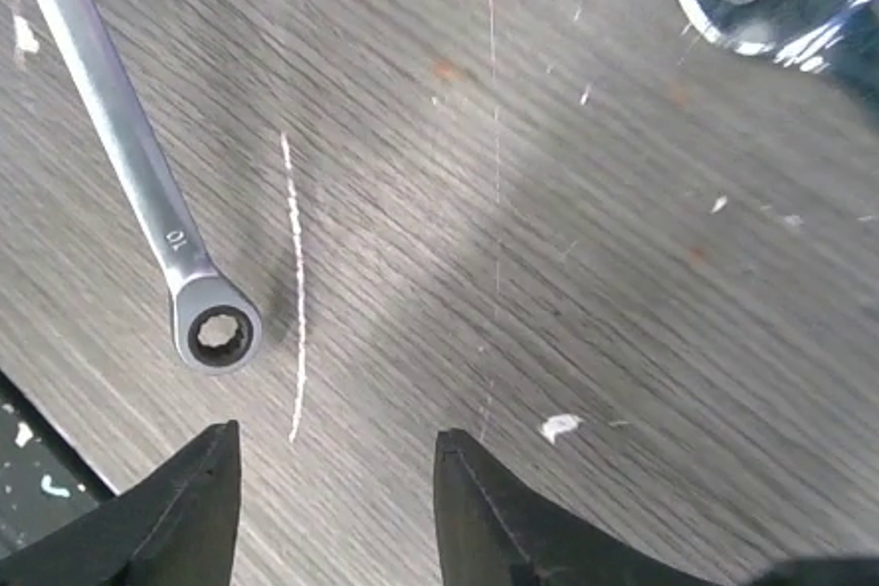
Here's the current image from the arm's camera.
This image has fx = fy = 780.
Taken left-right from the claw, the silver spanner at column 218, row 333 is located 2.9 cm left.
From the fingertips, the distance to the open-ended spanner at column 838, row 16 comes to 11.8 cm.
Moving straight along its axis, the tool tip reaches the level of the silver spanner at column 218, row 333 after 4.4 cm.
